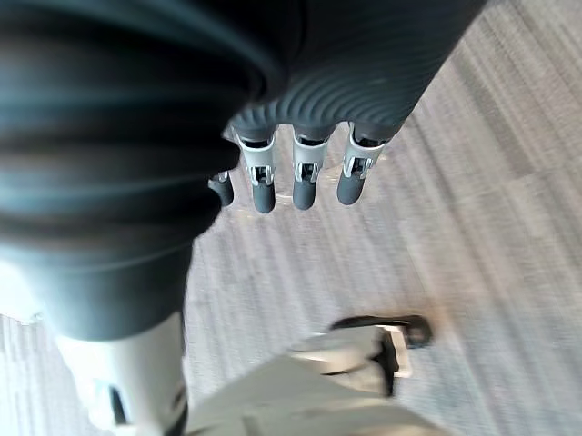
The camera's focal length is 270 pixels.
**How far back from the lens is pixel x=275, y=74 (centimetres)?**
5.5

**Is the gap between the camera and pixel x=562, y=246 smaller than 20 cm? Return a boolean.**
False

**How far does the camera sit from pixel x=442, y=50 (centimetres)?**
7.1

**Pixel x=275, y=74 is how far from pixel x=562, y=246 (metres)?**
0.653

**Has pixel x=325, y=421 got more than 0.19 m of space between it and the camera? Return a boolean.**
False

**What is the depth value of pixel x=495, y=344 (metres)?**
0.503

